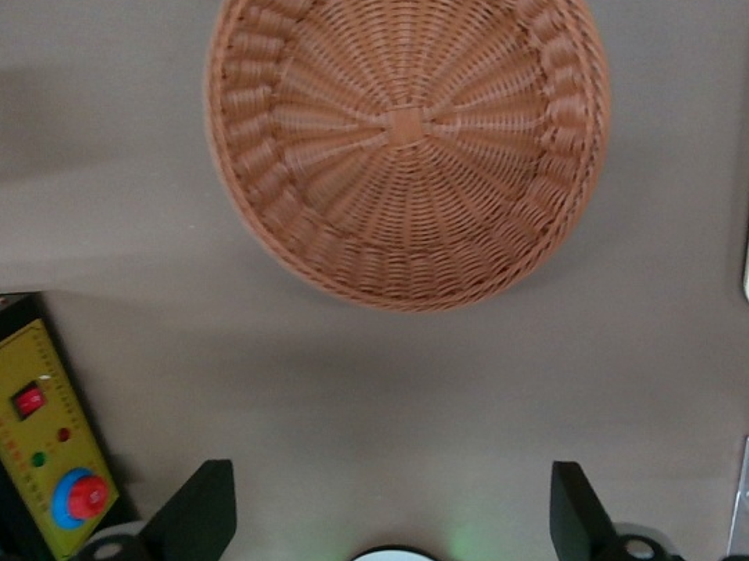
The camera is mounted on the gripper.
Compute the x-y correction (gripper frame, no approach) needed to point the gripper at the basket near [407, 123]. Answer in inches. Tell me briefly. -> Shift 0.4in to the left and 5.7in up.
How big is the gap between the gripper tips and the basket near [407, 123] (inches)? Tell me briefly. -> About 13.1in.
